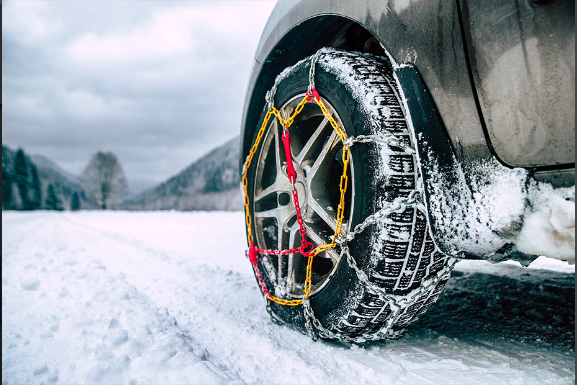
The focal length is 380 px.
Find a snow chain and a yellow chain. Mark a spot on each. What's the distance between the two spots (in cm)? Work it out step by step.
Snow chain: pixel (339, 237), depth ≈ 82.6 cm
Yellow chain: pixel (341, 189), depth ≈ 81.1 cm
Offset across the image ≈ 10.5 cm
Depth offset = 82.6 − 81.1 = 1.5 cm
Straight-line distance = √(offset across the image² + depth offset²) = √(10.5² + 1.5²) = 10.6 cm
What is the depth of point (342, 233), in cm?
82.6
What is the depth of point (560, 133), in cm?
54.2
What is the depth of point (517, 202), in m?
0.580
